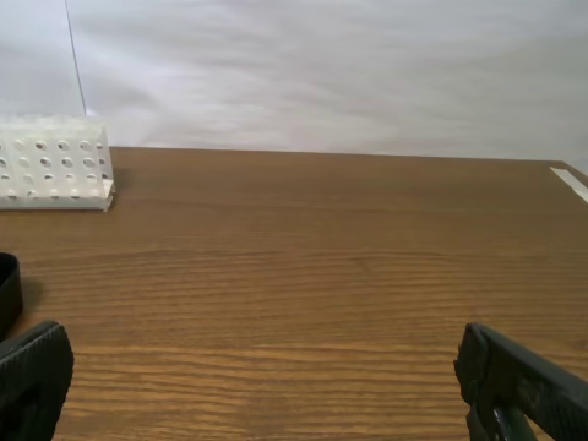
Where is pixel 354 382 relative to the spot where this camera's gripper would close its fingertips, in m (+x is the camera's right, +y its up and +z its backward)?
(0.050, -0.086, -0.191)

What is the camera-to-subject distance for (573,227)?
51.3 cm

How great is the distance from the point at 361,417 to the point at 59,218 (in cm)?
36.6

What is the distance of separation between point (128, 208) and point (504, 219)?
0.46 m

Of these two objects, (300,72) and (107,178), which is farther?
(300,72)

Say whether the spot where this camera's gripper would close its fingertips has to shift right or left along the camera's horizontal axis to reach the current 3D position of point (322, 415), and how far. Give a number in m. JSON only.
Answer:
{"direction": "right", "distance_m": 0.025}

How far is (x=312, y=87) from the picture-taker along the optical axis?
58.3cm

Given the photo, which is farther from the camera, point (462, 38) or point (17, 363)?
point (462, 38)

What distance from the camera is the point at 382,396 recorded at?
281 mm

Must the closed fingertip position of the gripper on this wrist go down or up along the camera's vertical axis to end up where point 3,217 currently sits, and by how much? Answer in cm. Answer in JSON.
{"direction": "up", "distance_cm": 3.4}

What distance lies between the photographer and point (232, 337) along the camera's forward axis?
309 millimetres

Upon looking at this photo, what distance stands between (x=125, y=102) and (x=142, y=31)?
0.331 feet

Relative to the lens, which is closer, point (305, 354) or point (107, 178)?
point (305, 354)

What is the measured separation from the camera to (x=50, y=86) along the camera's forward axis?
0.54 meters

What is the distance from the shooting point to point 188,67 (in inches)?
21.60

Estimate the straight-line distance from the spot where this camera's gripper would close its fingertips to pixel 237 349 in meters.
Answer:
0.22

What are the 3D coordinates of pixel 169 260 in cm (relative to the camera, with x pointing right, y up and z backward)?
(-12.1, -3.8, -38.0)

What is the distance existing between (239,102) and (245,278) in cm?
31.4

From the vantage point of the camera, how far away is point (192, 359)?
0.29 m

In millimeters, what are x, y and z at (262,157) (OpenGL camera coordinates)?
(-48, 95, -603)

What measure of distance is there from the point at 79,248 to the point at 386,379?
30.7 cm

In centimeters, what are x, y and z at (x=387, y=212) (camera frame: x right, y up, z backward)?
(11.3, 1.0, -49.9)

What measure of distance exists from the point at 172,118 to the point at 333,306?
388mm

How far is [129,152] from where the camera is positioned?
576mm

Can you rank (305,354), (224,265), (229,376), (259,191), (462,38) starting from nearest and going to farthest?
(229,376) < (305,354) < (224,265) < (259,191) < (462,38)

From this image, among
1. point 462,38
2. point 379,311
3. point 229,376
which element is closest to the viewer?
point 229,376

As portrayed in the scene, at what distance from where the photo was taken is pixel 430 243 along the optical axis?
450 mm
